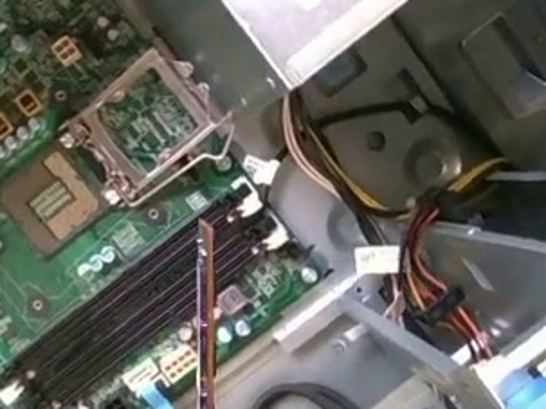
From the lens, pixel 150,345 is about 35.4 cm away.
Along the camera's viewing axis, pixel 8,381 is 33.3 cm out.
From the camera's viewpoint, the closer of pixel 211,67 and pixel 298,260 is pixel 211,67.
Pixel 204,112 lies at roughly 33.4 cm from the camera.
